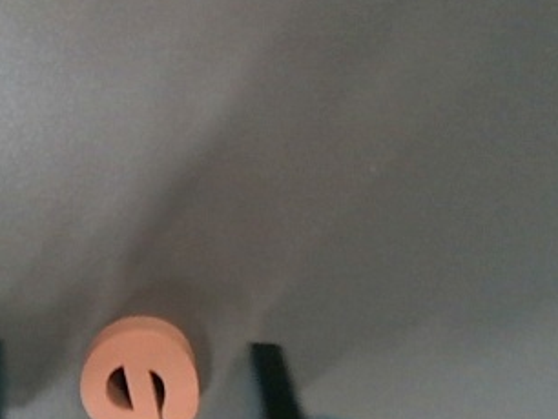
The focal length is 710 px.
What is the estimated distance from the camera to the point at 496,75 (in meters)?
0.159

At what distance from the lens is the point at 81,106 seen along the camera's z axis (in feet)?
0.475

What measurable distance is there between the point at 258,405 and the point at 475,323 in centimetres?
5.8

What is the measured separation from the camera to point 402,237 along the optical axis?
165 millimetres

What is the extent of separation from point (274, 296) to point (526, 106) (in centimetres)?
6.9

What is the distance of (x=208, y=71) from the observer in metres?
0.147

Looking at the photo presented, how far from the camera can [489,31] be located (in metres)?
0.156

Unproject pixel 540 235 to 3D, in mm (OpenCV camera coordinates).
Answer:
(58, 5, 170)

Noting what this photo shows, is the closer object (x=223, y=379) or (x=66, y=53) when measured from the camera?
(x=66, y=53)

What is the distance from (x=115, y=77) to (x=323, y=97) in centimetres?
4.5

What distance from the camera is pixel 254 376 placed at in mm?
147

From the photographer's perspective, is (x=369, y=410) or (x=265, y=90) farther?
(x=369, y=410)

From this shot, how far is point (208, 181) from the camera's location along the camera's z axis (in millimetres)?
154

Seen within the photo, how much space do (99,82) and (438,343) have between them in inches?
3.83

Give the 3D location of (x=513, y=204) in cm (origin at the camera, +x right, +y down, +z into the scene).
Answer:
(5.2, -0.2, 16.7)

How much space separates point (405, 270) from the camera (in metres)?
0.167

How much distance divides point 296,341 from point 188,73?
6.6cm

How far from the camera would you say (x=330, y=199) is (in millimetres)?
160

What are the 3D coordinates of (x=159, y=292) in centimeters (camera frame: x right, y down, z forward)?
(-2.7, 1.8, 15.8)

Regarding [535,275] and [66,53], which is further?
[535,275]
